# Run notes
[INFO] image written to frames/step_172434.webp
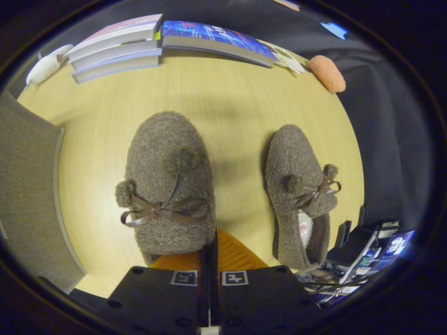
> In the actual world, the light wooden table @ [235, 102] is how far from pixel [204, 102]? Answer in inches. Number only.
2.0
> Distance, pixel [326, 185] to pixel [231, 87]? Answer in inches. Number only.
8.7
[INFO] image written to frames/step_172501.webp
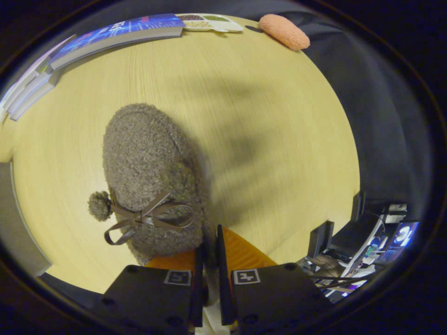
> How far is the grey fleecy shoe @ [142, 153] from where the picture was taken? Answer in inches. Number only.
3.7
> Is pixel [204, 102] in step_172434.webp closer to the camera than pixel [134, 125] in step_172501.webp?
No
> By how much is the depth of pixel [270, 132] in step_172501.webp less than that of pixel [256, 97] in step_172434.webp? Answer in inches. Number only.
1.6
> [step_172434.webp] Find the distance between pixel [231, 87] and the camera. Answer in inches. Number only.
8.9
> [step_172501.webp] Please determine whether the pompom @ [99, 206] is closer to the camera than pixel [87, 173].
Yes
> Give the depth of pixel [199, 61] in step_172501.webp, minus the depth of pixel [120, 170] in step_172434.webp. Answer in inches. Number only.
1.1
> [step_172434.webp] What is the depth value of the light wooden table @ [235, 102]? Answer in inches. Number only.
8.7
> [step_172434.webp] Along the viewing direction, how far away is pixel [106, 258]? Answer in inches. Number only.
4.6
